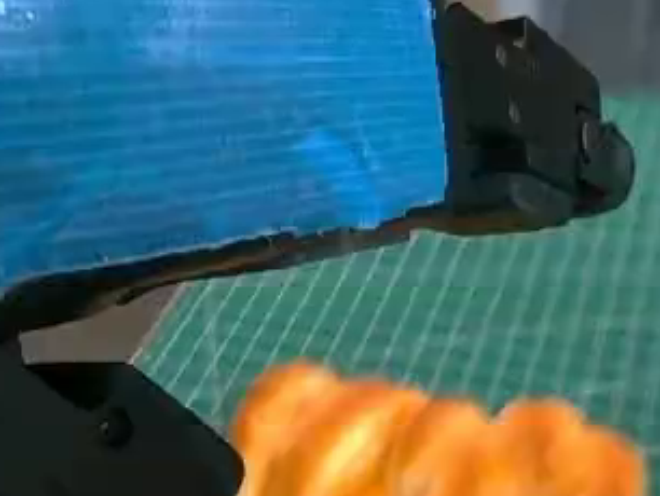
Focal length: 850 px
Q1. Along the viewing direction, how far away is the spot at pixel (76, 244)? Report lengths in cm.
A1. 6.3

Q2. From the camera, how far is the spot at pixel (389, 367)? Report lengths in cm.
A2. 27.5

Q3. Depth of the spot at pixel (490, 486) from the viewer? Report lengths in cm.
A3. 18.6

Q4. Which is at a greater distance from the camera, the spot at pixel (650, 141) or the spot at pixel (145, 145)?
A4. spot at pixel (650, 141)

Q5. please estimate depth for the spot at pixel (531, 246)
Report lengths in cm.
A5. 30.3

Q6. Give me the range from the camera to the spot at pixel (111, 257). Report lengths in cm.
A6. 6.5

